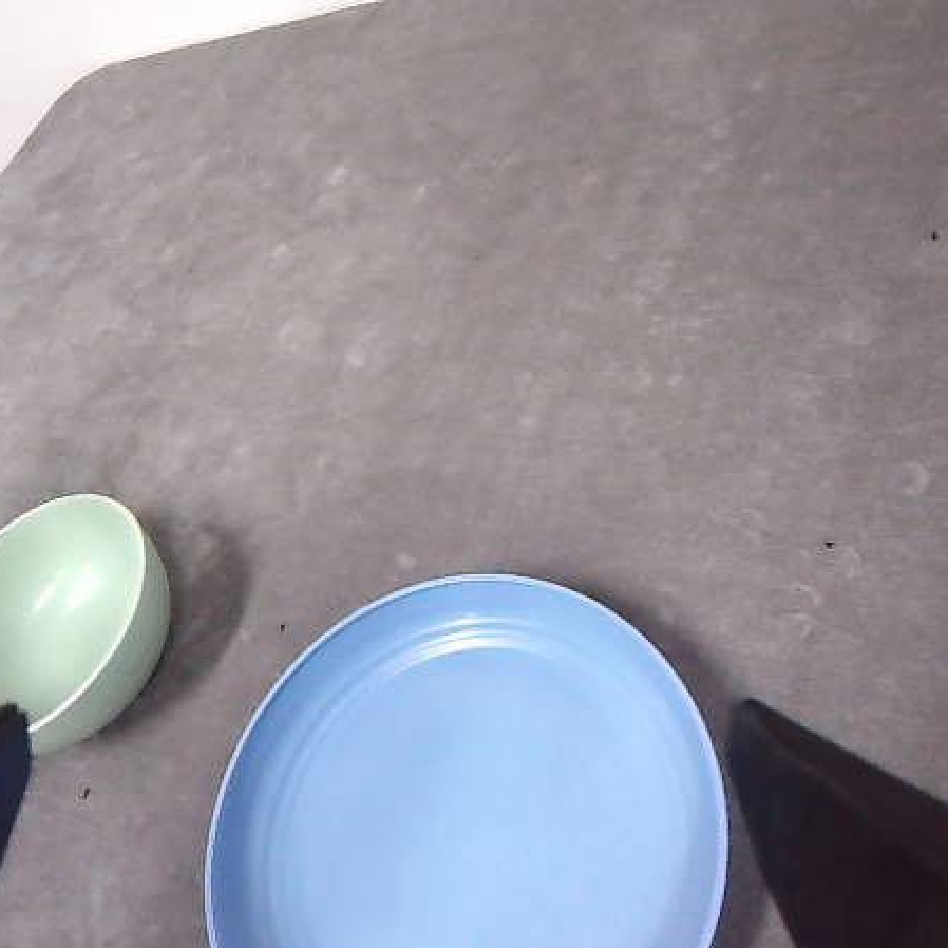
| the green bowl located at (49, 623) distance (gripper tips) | 44.5 centimeters. |
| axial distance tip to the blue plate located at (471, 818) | 18.8 centimeters. |
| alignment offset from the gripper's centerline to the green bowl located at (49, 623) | Left: 18.2 centimeters, then down: 18.1 centimeters. |
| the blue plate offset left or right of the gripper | Right: 3.5 centimeters. |
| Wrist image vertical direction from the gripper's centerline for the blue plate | Down. |
